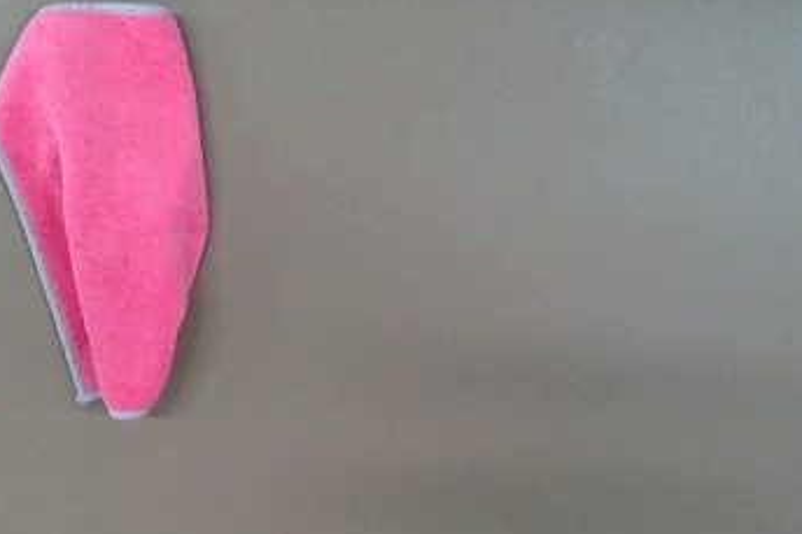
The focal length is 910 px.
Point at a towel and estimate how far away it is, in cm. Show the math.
Pixel: (96, 148)
Edge pixels: (80, 2), (125, 417)
Apparent size = sqrt((125 - 80)^2 + (417 - 2)^2) = 417 px
Real size: about 24.6 cm
Distance from the camera = focal length * real size / apparent size = 910 * 24.6 / 417 = 53.7 cm
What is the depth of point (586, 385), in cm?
59.7
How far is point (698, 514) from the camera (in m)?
0.622
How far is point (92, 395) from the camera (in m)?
0.584
